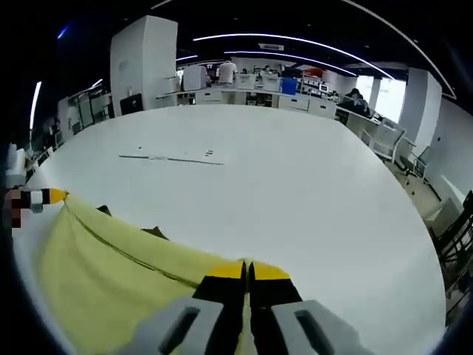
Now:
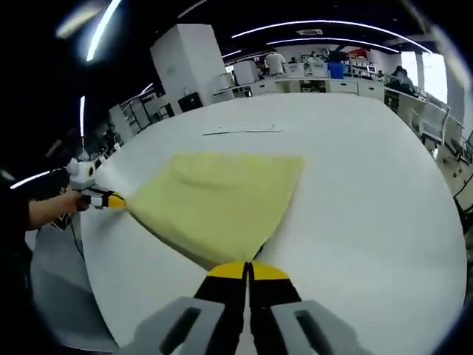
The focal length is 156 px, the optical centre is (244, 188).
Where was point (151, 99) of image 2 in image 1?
[99, 95]
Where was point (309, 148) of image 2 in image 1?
[267, 206]
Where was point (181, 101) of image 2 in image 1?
[123, 102]
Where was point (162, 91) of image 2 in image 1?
[108, 88]
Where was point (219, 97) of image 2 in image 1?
[162, 102]
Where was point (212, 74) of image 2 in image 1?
[161, 75]
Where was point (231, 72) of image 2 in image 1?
[180, 77]
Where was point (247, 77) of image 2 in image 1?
[195, 83]
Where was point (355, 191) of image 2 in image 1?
[344, 294]
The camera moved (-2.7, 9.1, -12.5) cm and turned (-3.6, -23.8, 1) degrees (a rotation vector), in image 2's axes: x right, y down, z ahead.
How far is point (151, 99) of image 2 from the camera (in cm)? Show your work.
Match in image 1: (99, 95)
Lens distortion: too large to triangulate
Depth by eye ≈ 441.4 cm
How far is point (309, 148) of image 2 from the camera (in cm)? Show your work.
Match in image 1: (267, 206)
Lens distortion: too large to triangulate
Depth by eye ≈ 29.0 cm
